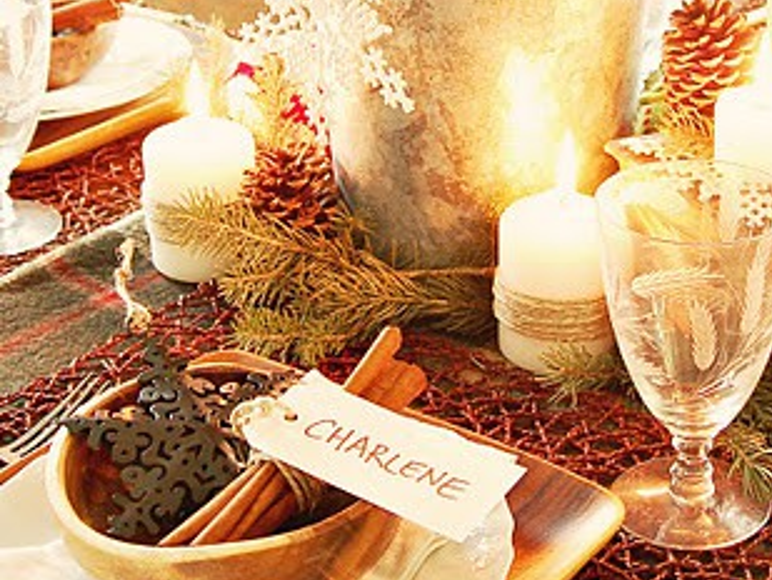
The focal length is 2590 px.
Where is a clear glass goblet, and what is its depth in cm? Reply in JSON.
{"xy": [695, 331], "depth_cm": 110.8}
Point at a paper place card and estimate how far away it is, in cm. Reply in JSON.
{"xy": [383, 456], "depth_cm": 106.5}
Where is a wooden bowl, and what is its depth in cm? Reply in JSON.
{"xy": [221, 563], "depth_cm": 99.6}
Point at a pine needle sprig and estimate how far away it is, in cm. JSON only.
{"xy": [321, 281], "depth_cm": 132.0}
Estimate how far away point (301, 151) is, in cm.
137.9
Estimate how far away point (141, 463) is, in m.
1.06
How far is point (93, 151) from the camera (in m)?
1.56
